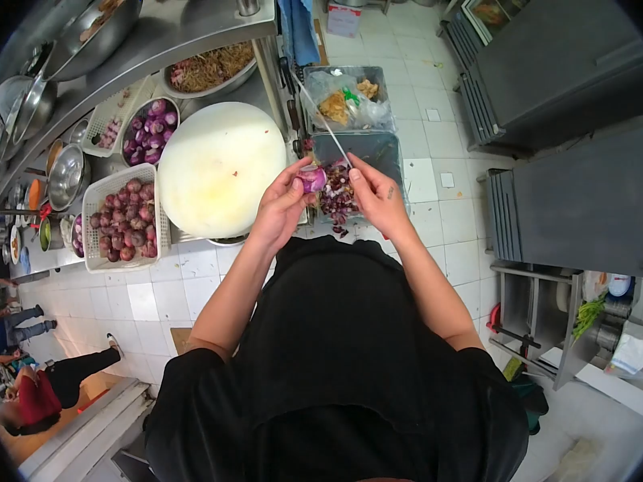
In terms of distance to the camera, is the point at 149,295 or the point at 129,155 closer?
the point at 129,155

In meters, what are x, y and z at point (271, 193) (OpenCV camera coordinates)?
(-0.083, -0.079, 0.403)

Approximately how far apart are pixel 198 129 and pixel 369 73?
2.483 ft

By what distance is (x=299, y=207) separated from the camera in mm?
443

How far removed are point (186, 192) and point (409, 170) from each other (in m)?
1.30

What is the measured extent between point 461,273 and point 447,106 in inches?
46.87

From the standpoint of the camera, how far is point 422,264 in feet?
1.26

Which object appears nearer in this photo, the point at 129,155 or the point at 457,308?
the point at 457,308

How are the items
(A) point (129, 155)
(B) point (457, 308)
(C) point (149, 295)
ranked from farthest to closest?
(C) point (149, 295) > (A) point (129, 155) > (B) point (457, 308)

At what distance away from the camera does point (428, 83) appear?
141.9cm

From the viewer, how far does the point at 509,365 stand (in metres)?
1.48

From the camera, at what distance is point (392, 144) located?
2.942 ft

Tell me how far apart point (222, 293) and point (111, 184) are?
0.59 meters

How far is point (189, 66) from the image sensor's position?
523mm

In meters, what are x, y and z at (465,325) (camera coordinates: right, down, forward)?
(0.256, 0.149, 0.369)

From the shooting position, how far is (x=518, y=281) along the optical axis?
1.39m

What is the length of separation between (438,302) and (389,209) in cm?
17.7

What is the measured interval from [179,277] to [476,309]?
2066 millimetres

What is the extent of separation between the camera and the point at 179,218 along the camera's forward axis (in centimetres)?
56.0

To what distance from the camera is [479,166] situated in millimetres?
1439

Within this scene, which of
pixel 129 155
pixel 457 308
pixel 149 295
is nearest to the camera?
pixel 457 308

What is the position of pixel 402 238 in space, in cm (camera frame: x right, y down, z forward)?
(12.8, -0.5, 38.0)
